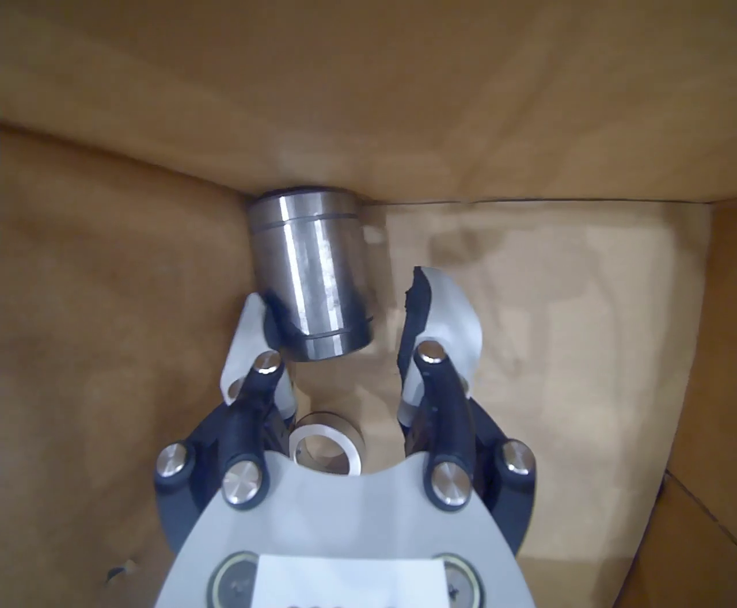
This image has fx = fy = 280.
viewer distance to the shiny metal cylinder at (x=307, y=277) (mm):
107
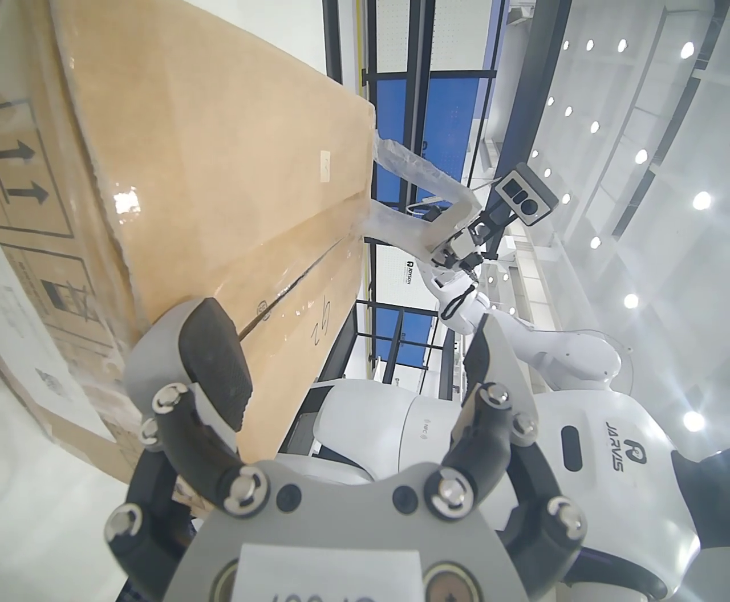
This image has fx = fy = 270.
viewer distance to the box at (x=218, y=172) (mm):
100
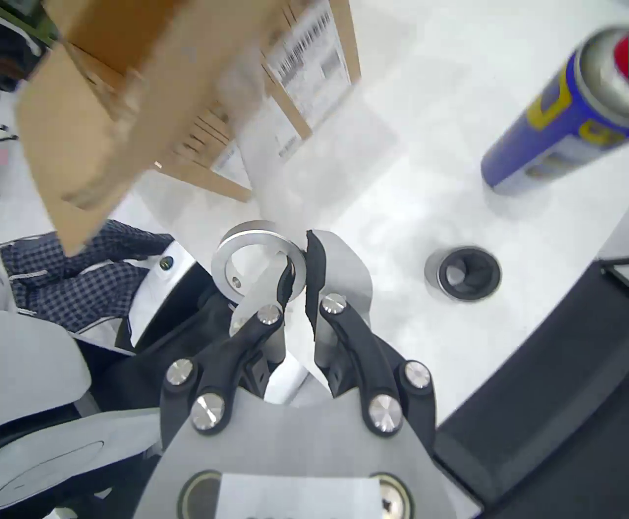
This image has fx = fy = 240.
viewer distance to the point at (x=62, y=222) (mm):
226
